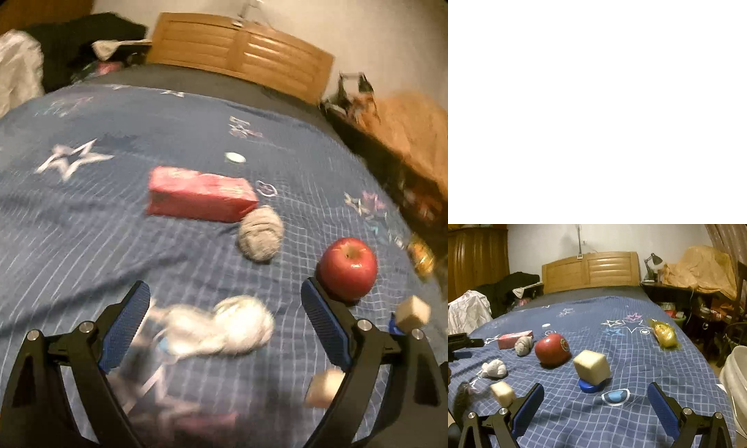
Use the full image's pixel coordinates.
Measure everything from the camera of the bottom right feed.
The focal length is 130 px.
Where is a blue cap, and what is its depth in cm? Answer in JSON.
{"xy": [590, 387], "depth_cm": 19.3}
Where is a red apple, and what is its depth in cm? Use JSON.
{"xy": [552, 349], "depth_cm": 25.8}
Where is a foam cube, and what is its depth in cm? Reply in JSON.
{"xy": [591, 367], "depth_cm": 18.0}
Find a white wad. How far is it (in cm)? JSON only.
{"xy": [494, 368], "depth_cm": 23.3}
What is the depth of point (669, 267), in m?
1.194
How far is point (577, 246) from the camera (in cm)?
152.2
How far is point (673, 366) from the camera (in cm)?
21.5
